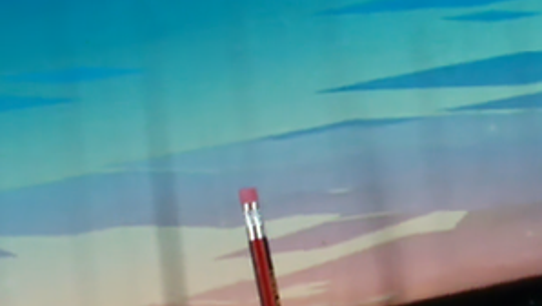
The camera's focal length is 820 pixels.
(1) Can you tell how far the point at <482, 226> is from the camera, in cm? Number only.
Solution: 35.1
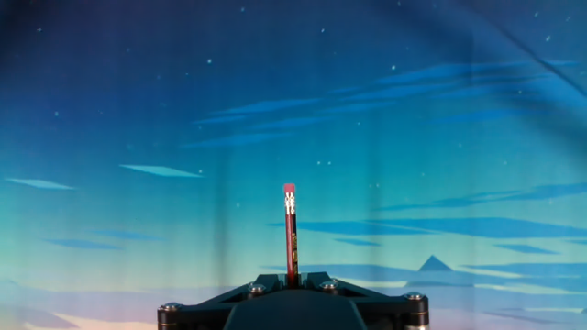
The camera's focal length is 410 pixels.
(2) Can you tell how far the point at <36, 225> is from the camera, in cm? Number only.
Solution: 33.9
